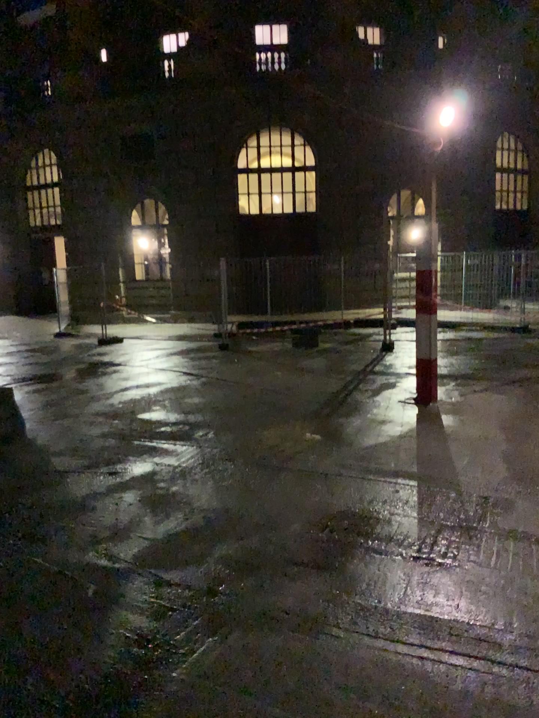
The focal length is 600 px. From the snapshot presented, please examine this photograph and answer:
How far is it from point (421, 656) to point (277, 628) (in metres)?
0.58

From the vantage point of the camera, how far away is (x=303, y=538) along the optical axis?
3332 mm

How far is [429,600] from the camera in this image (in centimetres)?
266

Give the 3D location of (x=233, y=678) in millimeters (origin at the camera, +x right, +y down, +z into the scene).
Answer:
(-127, 1179, 2152)

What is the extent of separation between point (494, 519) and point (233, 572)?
1.61 m

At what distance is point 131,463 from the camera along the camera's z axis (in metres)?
4.71

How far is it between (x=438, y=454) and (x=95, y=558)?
2.81 metres

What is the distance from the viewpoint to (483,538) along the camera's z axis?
10.7 ft

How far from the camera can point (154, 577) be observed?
2.90 m

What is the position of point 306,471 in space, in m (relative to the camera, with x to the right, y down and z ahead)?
(0.28, 0.90, 4.47)

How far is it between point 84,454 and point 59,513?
1.23m

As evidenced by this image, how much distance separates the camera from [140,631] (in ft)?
8.05

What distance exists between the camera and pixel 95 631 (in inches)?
96.7

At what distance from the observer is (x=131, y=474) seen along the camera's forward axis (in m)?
4.46

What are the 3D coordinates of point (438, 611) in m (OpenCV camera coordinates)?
(0.73, 1.12, 2.57)

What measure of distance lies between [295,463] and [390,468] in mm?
730

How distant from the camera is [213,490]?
4.11m
